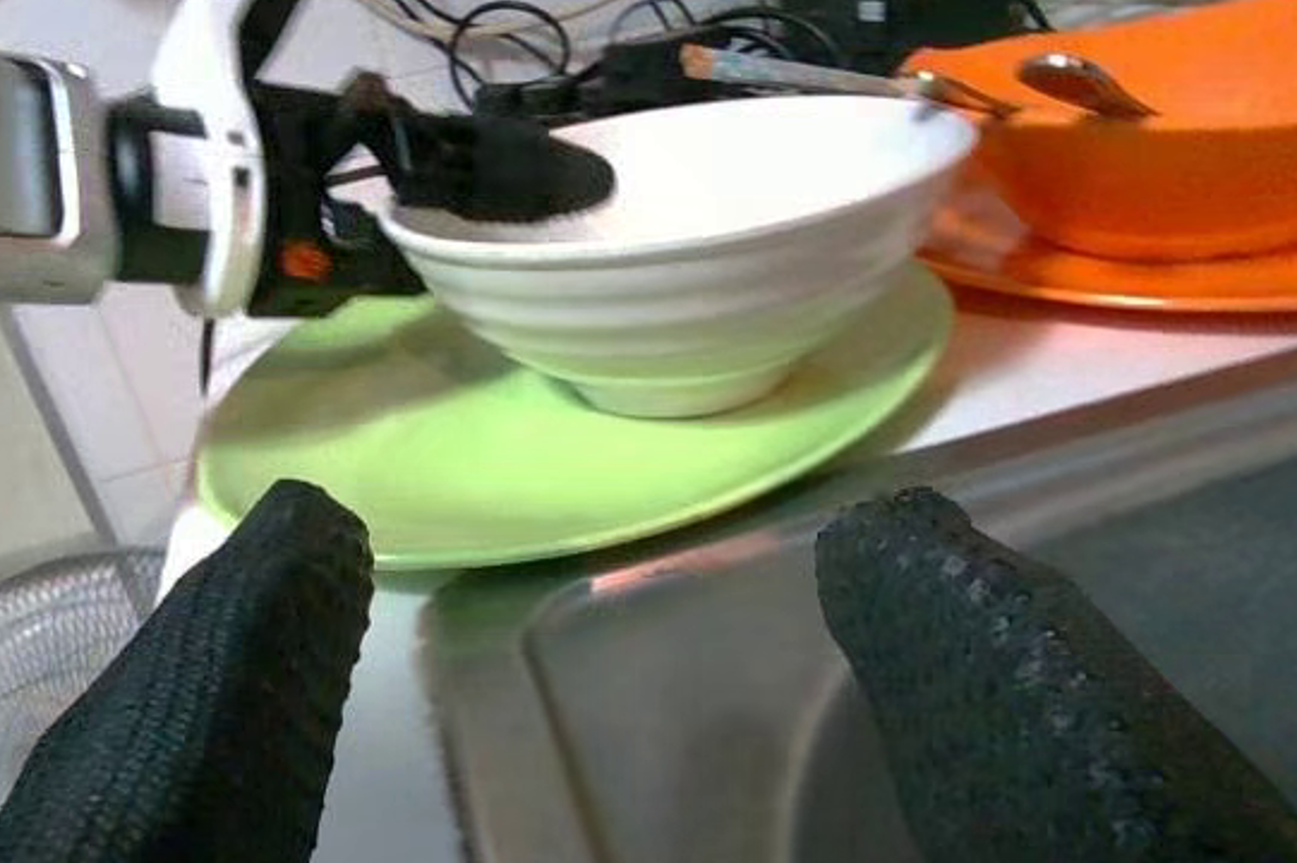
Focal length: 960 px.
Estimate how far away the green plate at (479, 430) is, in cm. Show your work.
True size ≈ 19.9 cm
Opposite edges: (203, 446), (897, 406)
Apparent size = √((897 − 203)² + (446 − 406)²) = 695 px
Depth = focal length × true size / apparent size = 960 × 19.9 / 695 = 27.5 cm
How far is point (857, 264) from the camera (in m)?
0.21
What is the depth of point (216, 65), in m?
0.25
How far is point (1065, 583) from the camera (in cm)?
7.7
